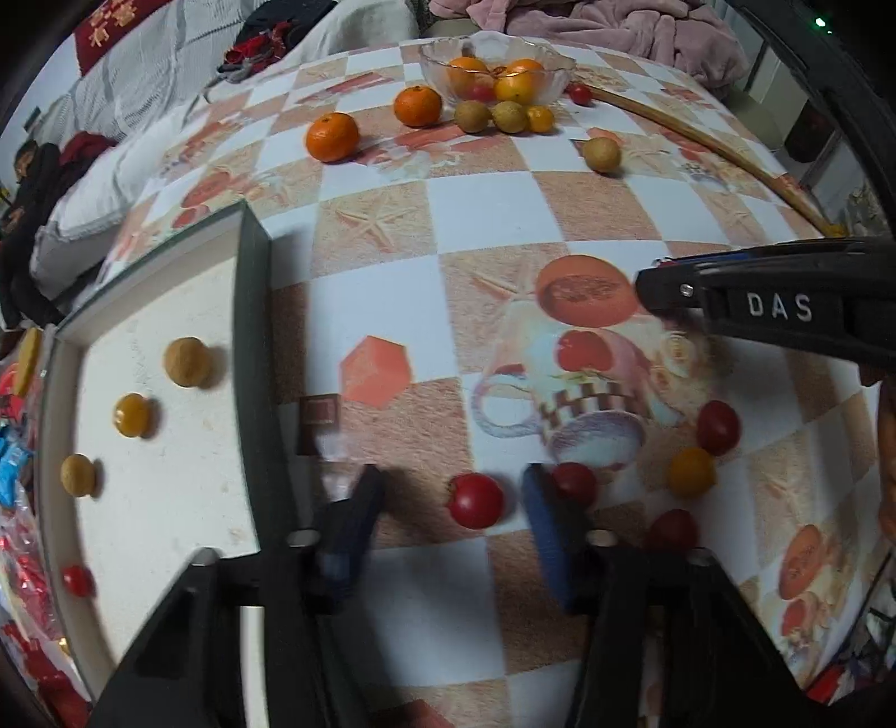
width of the red cherry tomato at <477, 499> = 2cm
the red cherry tomato at <477, 499> z distance from camera = 11cm
distance from camera to the brown fruit at <188, 357> = 12cm
